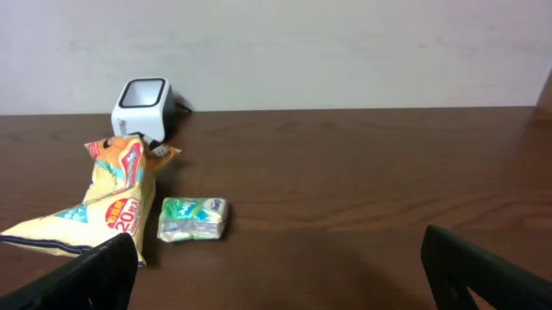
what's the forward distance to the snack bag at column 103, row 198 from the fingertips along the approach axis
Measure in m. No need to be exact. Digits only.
0.17
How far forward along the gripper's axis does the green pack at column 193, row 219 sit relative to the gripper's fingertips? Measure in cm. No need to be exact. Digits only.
17
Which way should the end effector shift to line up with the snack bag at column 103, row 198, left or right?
left
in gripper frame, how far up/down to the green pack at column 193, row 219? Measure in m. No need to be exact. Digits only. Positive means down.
0.11
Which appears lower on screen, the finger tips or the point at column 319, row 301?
the point at column 319, row 301
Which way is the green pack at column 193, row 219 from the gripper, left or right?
left
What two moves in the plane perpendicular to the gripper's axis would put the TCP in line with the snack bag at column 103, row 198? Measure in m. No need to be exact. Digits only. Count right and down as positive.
[-0.17, 0.09]
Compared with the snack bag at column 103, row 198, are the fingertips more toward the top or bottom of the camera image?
bottom
